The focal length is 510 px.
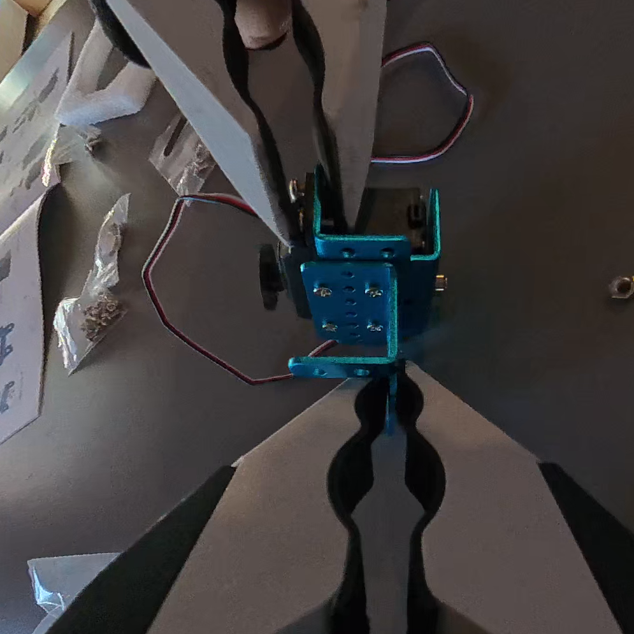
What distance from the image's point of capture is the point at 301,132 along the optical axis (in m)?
0.271

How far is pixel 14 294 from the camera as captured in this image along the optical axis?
41.6 centimetres

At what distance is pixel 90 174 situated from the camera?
1.408 ft

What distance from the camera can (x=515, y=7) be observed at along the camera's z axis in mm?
210

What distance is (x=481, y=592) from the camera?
0.206 ft

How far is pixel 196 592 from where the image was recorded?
7.0 cm

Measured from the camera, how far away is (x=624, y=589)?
0.196 ft
